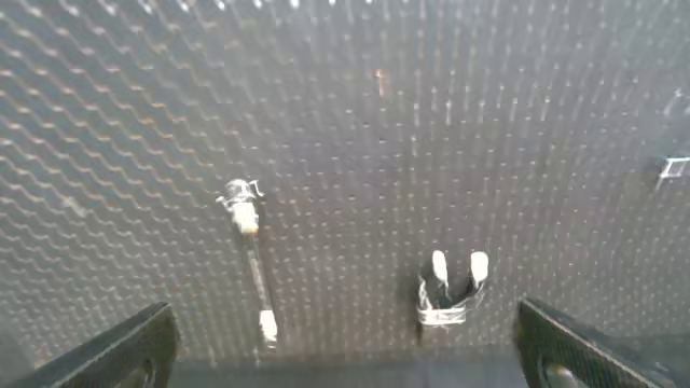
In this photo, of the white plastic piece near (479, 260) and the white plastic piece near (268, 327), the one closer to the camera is the white plastic piece near (479, 260).
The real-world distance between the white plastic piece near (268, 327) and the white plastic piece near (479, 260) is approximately 9.0 inches.
